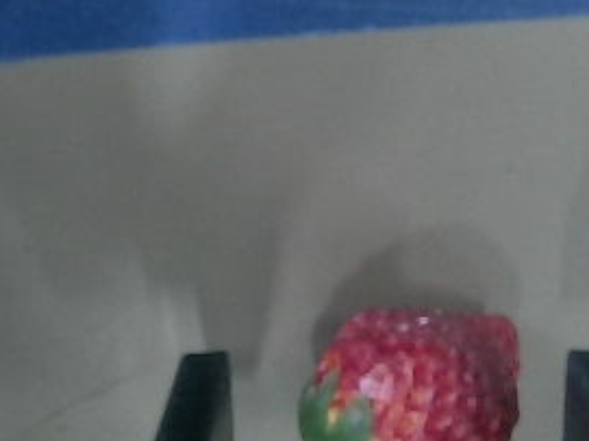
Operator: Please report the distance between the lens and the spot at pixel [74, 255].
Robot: That's 14.8 cm.
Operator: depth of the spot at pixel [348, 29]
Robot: 13.7 cm or so.
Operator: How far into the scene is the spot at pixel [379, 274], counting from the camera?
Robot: 16.1 cm.
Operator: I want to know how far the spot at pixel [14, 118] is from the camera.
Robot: I'd say 13.5 cm.
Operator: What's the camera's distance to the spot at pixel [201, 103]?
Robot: Roughly 13.9 cm from the viewpoint.
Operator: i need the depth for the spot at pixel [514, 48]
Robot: That's 14.3 cm.
